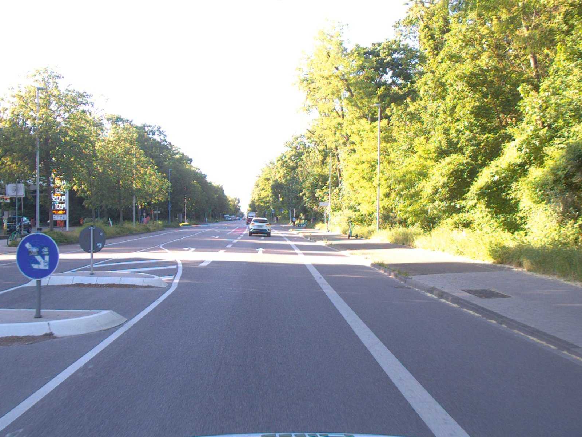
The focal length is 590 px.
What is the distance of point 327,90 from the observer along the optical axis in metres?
51.0

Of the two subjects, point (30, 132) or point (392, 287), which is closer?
point (392, 287)

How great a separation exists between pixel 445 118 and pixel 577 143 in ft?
52.4

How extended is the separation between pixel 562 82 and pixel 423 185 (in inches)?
317

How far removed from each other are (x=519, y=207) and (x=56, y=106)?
30.0m

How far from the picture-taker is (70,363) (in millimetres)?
6130

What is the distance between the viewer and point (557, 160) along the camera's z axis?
18.3m

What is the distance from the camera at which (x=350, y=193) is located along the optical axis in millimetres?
52168

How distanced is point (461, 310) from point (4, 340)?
7.23 meters

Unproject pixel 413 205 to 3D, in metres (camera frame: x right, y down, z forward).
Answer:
(6.82, -0.66, 32.81)

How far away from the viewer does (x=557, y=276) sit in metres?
13.8

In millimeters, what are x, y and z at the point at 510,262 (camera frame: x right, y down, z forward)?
(6389, 1212, 17304)

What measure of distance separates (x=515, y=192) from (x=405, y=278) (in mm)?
8257

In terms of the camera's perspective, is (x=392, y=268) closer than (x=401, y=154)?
Yes

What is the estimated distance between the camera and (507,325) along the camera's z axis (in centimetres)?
884

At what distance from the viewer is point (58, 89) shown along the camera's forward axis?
36.4 metres

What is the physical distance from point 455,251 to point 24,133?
27.4m

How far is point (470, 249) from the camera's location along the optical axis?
67.2ft

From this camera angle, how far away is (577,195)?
17436 mm

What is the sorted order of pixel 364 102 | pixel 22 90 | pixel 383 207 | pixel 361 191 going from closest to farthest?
pixel 22 90 → pixel 383 207 → pixel 361 191 → pixel 364 102

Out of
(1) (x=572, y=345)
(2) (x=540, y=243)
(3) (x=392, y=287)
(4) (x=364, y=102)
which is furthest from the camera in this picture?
(4) (x=364, y=102)

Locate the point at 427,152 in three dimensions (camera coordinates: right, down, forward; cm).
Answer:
(698, -320, 3016)

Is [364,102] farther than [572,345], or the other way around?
[364,102]
